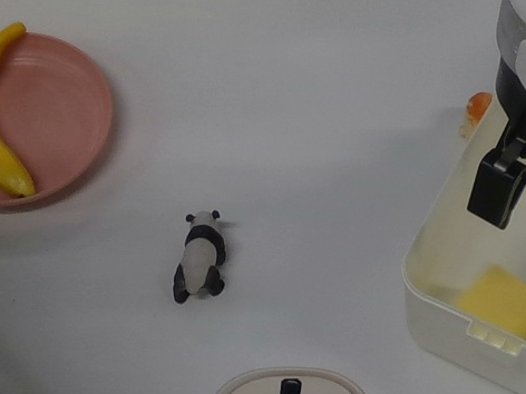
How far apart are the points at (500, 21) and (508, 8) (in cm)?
2.4
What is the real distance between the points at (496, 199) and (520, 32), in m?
0.14
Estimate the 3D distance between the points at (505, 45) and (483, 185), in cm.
11.0
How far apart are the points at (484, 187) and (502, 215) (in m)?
0.03
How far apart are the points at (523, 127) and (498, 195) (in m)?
0.05
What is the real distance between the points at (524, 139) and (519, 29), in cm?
10.6
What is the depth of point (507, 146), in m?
0.67
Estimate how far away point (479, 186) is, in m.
0.69
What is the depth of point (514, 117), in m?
0.66
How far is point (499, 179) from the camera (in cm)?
66.9
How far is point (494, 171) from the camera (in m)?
0.67
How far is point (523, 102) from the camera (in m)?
0.64
